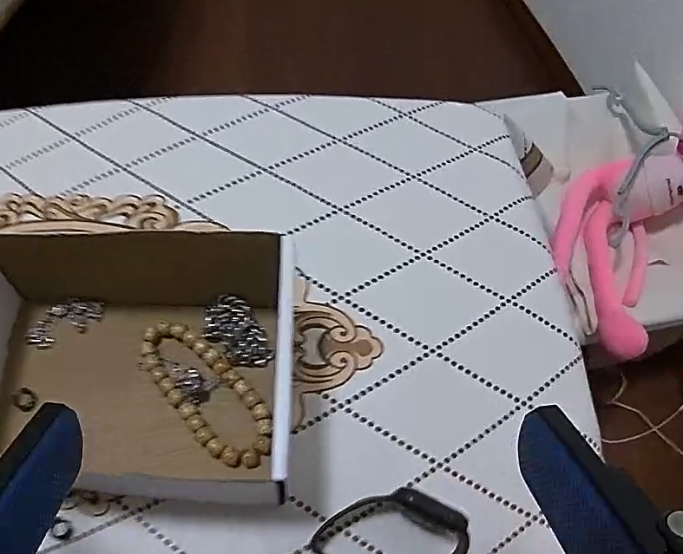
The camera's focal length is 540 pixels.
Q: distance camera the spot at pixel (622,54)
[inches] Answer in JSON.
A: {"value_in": 34.0}
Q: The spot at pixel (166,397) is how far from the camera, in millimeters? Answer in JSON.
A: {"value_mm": 273}
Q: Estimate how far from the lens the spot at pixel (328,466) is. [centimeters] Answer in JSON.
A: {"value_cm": 26.5}
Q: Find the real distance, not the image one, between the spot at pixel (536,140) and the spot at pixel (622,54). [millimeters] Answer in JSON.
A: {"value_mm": 346}
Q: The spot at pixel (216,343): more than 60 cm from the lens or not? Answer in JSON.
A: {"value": false}
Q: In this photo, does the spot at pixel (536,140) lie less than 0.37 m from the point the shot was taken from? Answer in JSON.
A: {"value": false}
